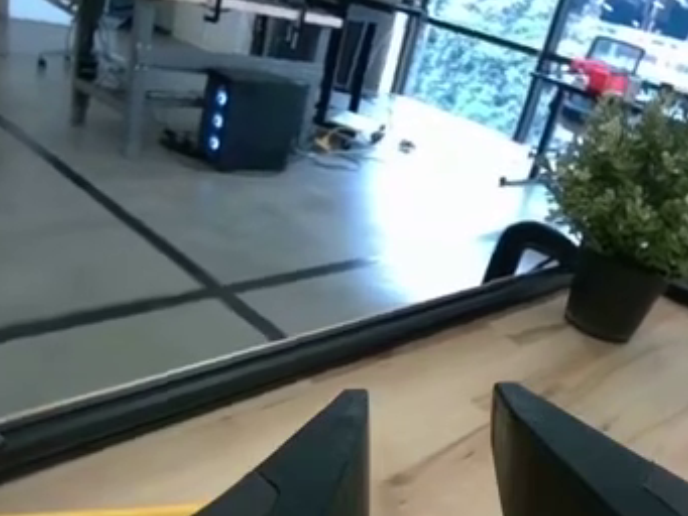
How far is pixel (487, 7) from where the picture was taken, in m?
The depth is 4.459 m.
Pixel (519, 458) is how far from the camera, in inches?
3.4 in.
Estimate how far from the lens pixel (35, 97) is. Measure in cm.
I'd say 380.8 cm.
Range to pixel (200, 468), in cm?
Around 32.7 cm.
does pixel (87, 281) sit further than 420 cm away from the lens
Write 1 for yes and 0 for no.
0
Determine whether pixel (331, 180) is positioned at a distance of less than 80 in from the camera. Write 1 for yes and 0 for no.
0
